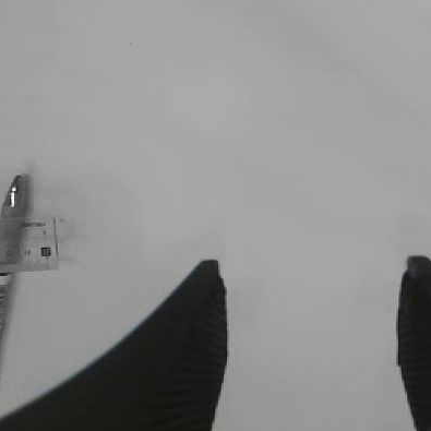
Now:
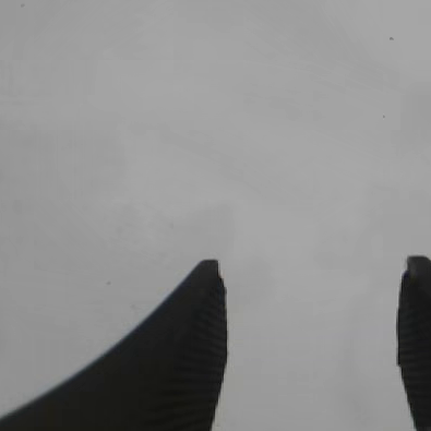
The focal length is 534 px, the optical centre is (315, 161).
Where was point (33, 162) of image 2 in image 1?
[154, 146]
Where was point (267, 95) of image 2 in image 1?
[354, 103]
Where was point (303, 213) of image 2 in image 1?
[376, 209]
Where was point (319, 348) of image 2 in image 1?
[380, 335]
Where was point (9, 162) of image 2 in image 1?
[135, 144]
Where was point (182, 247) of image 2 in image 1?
[269, 230]
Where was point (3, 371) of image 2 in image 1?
[104, 329]
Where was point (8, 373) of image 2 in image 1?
[107, 332]
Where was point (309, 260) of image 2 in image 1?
[378, 252]
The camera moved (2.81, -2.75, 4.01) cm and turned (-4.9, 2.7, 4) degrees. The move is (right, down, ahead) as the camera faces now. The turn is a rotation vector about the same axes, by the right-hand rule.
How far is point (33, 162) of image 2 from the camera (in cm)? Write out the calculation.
Match in image 1: (154, 146)
Lens distortion: small
Corrected for the turn = (154, 146) rotated by (4.9, -2.7, -4) degrees = (123, 112)
Parallax in x = 123 - 33 = 90 px
Pixels from centre = 123 - 315 = -192 px
Depth = (focal length * move right - pixels from centre * move ahead) / parallax = (534 * 2.81 - (-192) * 4.01) / 90 = (1500.54 - (-769.92)) / 90 = 2270.46 / 90 = 25.2 cm
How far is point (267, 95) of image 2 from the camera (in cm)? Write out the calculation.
Match in image 1: (354, 103)
Lens distortion: small
Corrected for the turn = (354, 103) rotated by (4.9, -2.7, -4) degrees = (323, 55)
Parallax in x = 323 - 267 = 56 px
Pixels from centre = 323 - 315 = 8 px
Depth = (focal length * move right - pixels from centre * move ahead) / parallax = (534 * 2.81 - 8 * 4.01) / 56 = (1500.54 - 32.08) / 56 = 1468.46 / 56 = 26.2 cm
